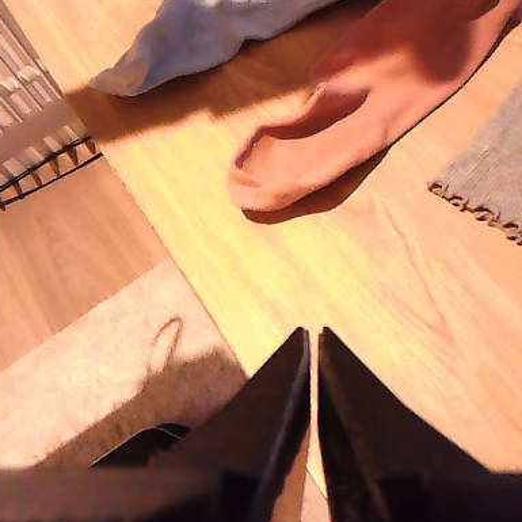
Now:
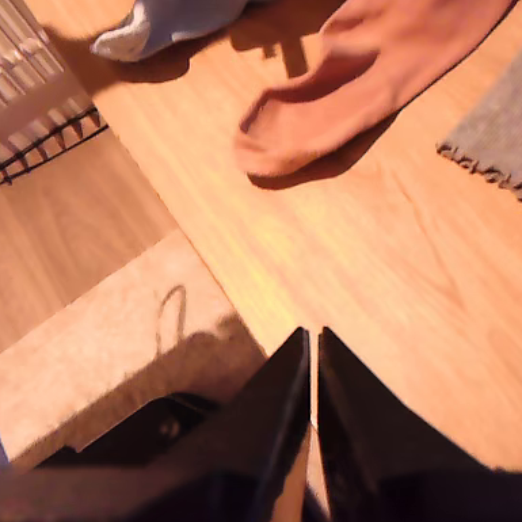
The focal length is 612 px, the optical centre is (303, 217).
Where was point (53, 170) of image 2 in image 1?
[47, 196]
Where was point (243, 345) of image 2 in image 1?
[234, 375]
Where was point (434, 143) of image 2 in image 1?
[425, 180]
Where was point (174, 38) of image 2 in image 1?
[172, 74]
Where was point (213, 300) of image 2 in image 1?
[204, 331]
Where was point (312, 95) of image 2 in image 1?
[305, 131]
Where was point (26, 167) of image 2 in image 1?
[20, 193]
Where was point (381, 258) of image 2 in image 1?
[373, 293]
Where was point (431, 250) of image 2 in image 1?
[422, 286]
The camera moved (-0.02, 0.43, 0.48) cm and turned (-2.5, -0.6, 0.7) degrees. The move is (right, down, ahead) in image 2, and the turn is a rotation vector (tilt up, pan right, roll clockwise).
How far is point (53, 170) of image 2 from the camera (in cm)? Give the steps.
Same point in image 1: (47, 196)
Lens distortion: small
Without the rotation = (47, 196) rotated by (2.5, 0.6, -0.7) degrees = (54, 172)
Shift in y = 172 - 170 = 2 px, too small to triangulate
Depth by eye ~ 132.2 cm
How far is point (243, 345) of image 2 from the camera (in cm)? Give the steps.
Same point in image 1: (234, 375)
Lens distortion: small
Without the rotation = (234, 375) rotated by (2.5, 0.6, -0.7) degrees = (243, 347)
Shift in y = 347 - 345 = 2 px, too small to triangulate
Depth by eye ~ 108.5 cm
